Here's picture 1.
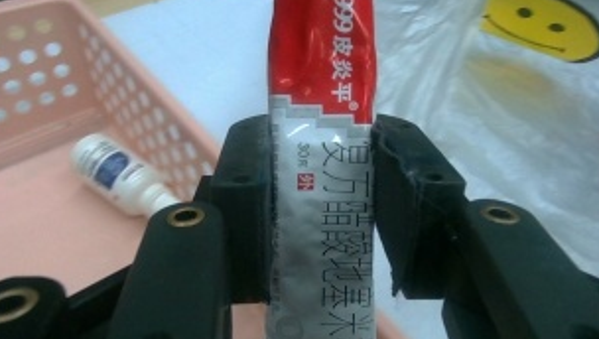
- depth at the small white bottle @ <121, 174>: 23.7 cm
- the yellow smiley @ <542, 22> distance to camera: 43.9 cm
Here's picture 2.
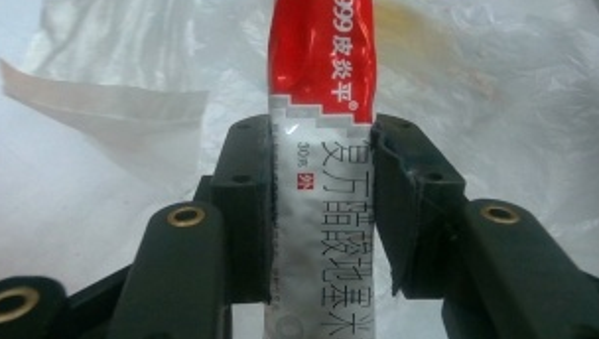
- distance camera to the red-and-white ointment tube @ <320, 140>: 9.5 cm
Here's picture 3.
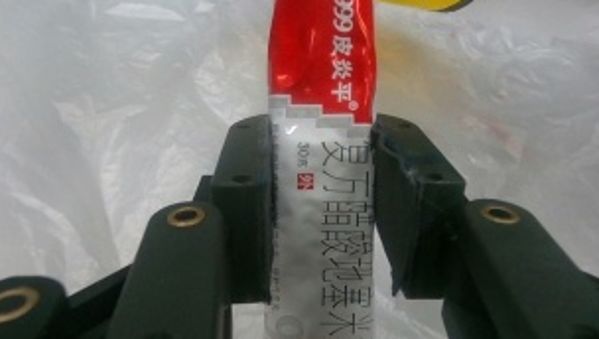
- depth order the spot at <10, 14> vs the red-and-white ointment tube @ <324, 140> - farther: the spot at <10, 14>
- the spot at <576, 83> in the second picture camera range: 31.3 cm
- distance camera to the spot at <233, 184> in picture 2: 7.6 cm
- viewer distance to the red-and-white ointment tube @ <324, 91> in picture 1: 9.5 cm
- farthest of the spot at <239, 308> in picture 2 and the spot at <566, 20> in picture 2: the spot at <566, 20> in picture 2
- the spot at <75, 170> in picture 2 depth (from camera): 22.4 cm
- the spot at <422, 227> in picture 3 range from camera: 7.8 cm
